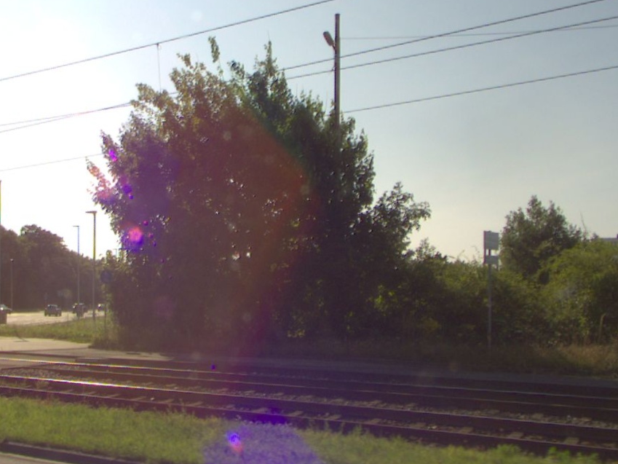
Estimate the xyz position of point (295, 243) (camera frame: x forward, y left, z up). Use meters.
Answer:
(25.73, 0.54, -0.41)

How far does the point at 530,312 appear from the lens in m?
22.2

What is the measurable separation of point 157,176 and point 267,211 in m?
4.50

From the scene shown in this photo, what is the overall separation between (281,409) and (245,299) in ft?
45.2

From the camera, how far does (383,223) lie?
24854mm

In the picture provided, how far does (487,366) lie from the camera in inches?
814

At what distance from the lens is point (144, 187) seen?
25471 millimetres

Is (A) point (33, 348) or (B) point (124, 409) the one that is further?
(A) point (33, 348)

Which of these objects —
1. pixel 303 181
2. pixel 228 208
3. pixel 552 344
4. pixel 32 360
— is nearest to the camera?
pixel 32 360

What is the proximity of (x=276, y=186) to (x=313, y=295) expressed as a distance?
535 centimetres

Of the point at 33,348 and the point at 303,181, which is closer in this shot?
the point at 303,181

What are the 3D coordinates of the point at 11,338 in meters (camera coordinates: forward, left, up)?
(29.91, 13.17, -4.49)

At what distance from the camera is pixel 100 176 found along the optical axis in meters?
28.6

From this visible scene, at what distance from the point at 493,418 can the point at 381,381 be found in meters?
4.68

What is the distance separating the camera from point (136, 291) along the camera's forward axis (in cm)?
2803

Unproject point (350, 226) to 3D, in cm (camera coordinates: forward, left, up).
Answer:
(2533, -133, 15)

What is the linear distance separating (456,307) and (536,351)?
2.90m

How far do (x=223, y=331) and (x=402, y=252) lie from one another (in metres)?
6.90

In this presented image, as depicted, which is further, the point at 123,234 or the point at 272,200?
the point at 123,234

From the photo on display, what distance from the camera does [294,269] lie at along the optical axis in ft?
81.8

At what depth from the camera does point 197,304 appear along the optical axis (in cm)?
2790

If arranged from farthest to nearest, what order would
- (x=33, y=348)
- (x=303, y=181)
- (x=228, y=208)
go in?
(x=228, y=208) > (x=33, y=348) > (x=303, y=181)

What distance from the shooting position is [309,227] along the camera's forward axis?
2485 centimetres
